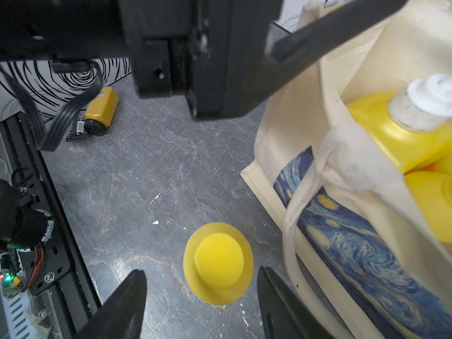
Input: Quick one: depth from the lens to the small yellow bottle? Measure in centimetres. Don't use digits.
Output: Eleven centimetres.
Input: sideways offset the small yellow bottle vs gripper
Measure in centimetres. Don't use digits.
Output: One centimetre to the right.
